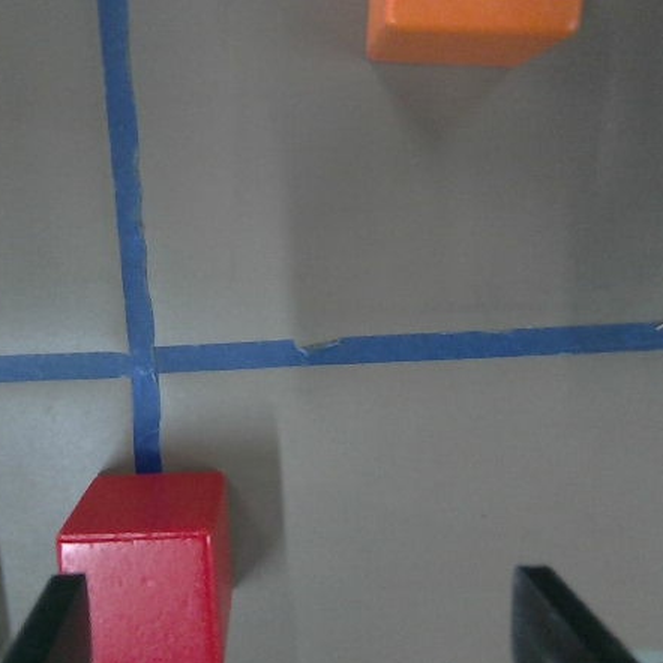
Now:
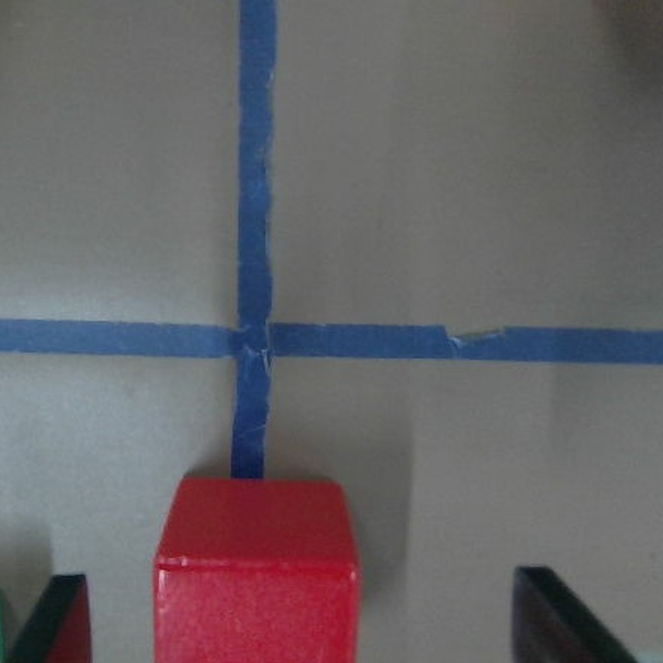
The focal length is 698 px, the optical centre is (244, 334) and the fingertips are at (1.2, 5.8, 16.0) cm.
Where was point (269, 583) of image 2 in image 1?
[147, 549]
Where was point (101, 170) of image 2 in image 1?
[10, 236]
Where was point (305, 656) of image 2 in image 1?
[178, 606]
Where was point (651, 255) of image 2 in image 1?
[450, 272]
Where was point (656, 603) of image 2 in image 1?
[493, 555]
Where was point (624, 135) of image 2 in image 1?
[416, 180]
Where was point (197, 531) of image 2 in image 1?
[95, 513]
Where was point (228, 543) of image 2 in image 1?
[117, 521]
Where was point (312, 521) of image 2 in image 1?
[189, 501]
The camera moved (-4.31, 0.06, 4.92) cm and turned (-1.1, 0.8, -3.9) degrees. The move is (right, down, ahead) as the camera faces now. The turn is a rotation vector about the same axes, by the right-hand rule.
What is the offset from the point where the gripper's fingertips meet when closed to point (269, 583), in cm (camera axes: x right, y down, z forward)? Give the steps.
In image 1: (147, 549)
Lens distortion: small
Corrected for the turn = (147, 549) rotated by (1.1, -0.8, 3.9) degrees = (124, 527)
Shift in x = 124 − 269 = -145 px
Pixels from centre = 124 − 244 = -120 px
Depth = (focal length × move right − pixels from centre × move ahead) / shift = (698 × (-4.31) − (-120) × 4.92) / (-145) = (-3008.38 − (-590.4)) / (-145) = -2417.98 / (-145) = 16.7 cm
Right of the camera = (x − centre x) × depth / focal length = (269 − 244) × 16.7 / 698 = 0.6 cm
Down from the camera = (y − centre y) × depth / focal length = (583 − 334) × 16.7 / 698 = 6.0 cm
Offset = (right, down, depth) − fingertips = (0.6, 6.0, 16.7) − (1.2, 5.8, 16.0) = (-0.6, 0.2, 0.7) cm
Between the fingers? maybe
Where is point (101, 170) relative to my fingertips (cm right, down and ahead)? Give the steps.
In image 1: (10, 236)
Lens distortion: small
Corrected for the turn = (10, 236) rotated by (1.1, -0.8, 3.9) degrees = (6, 206)
Shift in x = 6 − 101 = -95 px
Pixels from centre = 6 − 244 = -238 px
Depth = (focal length × move right − pixels from centre × move ahead) / shift = (698 × (-4.31) − (-238) × 4.92) / (-95) = (-3008.38 − (-1170.96)) / (-95) = -1837.42 / (-95) = 19.3 cm
Right of the camera = (x − centre x) × depth / focal length = (101 − 244) × 19.3 / 698 = -4.0 cm
Down from the camera = (y − centre y) × depth / focal length = (170 − 334) × 19.3 / 698 = -4.5 cm
Offset = (right, down, depth) − fingertips = (-4.0, -4.5, 19.3) − (1.2, 5.8, 16.0) = (-5.2, -10.3, 3.3) cm
Between the fingers? no
